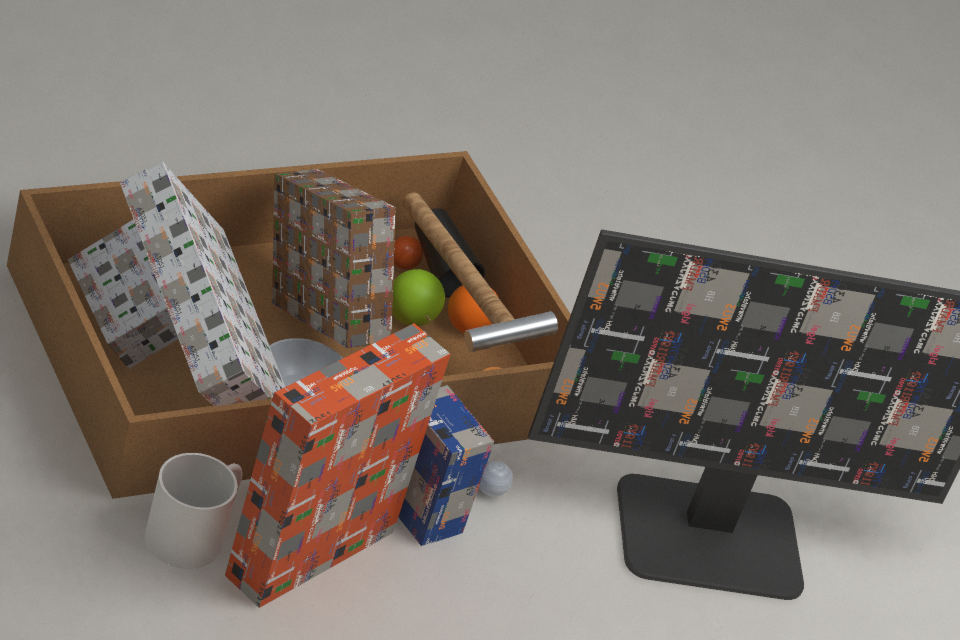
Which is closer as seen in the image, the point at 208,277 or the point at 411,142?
the point at 208,277

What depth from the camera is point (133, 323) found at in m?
3.23

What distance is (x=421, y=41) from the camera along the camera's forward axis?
3.93 m

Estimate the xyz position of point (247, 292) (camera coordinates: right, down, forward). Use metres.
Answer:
(-0.278, -0.033, 3.302)

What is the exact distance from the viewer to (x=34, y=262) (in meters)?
3.27

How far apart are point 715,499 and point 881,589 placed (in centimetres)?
23.5

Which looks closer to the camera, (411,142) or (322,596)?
(322,596)

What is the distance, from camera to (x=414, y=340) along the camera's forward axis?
300.2 centimetres

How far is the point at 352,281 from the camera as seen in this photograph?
3238 mm

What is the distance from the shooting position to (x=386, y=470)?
120.58 inches

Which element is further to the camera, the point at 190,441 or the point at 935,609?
the point at 935,609

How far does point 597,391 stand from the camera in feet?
10.28

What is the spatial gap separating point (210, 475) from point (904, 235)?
4.028 feet

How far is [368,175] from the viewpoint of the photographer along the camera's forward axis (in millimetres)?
3501

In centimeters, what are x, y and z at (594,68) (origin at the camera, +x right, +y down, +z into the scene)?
(16.5, -36.3, 398.8)

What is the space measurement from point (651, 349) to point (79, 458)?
0.66 meters

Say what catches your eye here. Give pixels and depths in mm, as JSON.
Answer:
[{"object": "ball", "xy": [496, 479], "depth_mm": 3237}, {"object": "hammer", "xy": [478, 288], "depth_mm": 3345}]

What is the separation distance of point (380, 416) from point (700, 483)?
0.49 meters
